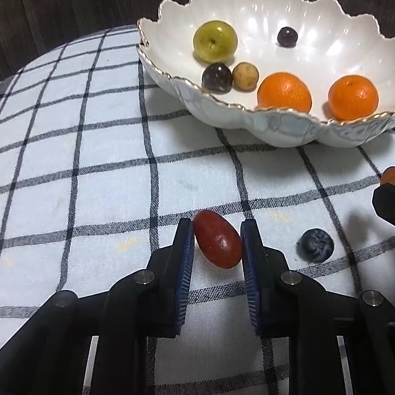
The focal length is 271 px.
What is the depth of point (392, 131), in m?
0.228
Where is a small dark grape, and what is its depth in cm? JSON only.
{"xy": [287, 37], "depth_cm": 30.8}
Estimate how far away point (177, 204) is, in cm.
17.8
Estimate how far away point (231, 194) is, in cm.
18.5
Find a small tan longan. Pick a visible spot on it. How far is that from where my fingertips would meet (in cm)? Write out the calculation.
Where the fingertips would meet: at (215, 228), depth ≈ 13.1 cm
Small tan longan: at (245, 76), depth ≈ 24.0 cm
Ahead = object depth − fingertip depth = 24.0 − 13.1 = 10.9 cm
Right of the fingertips ≈ 2.7 cm
Down from the fingertips ≈ -11.0 cm
Straight-line distance = √(ahead² + right² + down²) = √(10.9² + 2.7² + (-11.0)²) = 15.7 cm
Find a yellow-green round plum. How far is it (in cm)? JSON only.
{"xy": [215, 40], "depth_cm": 25.8}
